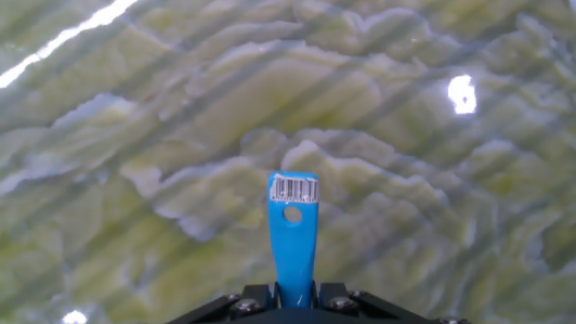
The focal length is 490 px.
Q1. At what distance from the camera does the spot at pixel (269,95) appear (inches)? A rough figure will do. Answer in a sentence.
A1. Looking through the camera, the spot at pixel (269,95) is about 14 in away.

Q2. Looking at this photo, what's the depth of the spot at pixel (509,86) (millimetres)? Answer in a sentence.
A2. The z-distance from the camera to the spot at pixel (509,86) is 349 mm.

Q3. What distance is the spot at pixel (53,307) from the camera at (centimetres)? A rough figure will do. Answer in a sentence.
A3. The spot at pixel (53,307) is at a depth of 35 cm.

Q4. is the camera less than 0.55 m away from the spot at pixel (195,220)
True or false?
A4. True

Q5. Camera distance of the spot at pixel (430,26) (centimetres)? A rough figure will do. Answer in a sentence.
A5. The distance from the camera to the spot at pixel (430,26) is 35 cm.

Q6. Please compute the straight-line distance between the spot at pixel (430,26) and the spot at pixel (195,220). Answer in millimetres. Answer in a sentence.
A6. As the crow flies, the spot at pixel (430,26) to the spot at pixel (195,220) is 220 mm.

